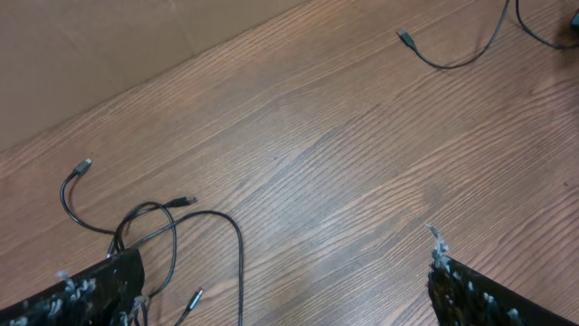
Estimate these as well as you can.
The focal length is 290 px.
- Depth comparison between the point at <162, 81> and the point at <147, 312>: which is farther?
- the point at <162, 81>
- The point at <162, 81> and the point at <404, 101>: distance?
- 17.1 inches
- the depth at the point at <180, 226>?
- 18.0 inches
